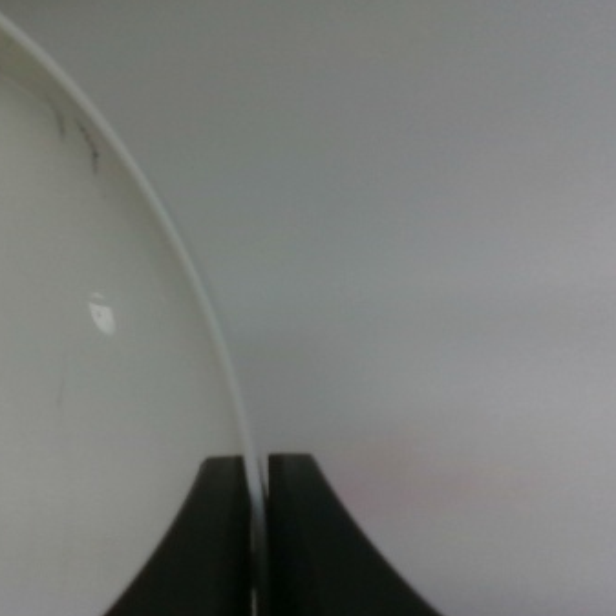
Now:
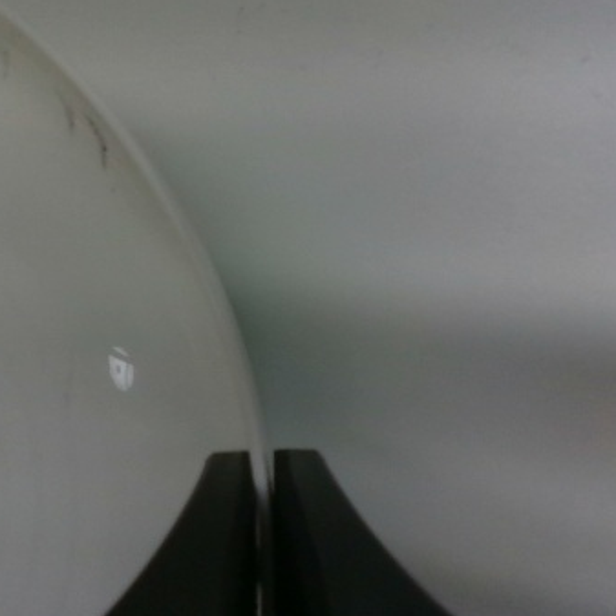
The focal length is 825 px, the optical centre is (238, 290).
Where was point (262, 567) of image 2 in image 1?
on the gripper
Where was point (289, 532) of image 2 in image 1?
on the gripper
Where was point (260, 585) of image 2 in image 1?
on the gripper
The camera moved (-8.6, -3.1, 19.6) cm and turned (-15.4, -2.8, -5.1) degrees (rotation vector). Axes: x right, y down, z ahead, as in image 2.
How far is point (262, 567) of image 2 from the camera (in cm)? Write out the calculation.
Match in image 1: it moves with the camera, so can't triangulate
Depth ~ 8.3 cm
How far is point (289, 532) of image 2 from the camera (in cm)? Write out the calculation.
Match in image 1: it moves with the camera, so can't triangulate
Depth ~ 9.1 cm
